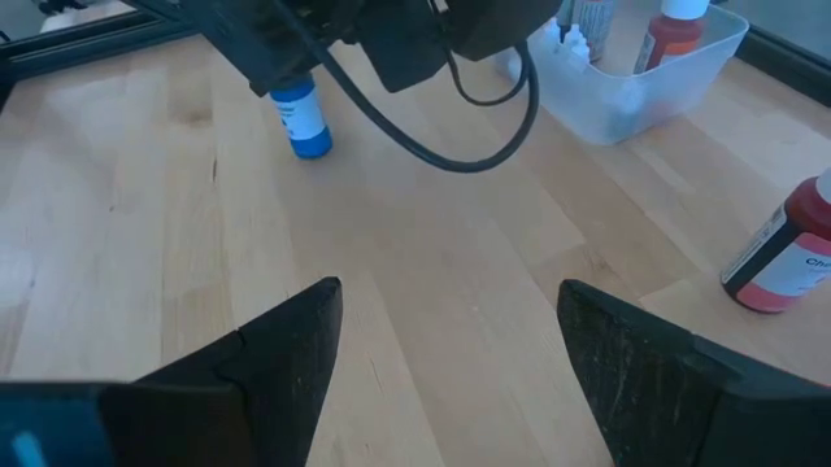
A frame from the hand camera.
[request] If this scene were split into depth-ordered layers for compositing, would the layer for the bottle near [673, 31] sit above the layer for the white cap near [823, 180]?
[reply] No.
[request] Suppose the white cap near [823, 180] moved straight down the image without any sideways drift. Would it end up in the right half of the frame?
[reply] Yes.
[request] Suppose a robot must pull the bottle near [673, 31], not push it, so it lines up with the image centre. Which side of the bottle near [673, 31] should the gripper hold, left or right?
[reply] Left.
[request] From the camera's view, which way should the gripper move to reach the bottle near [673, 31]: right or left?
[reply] Right.
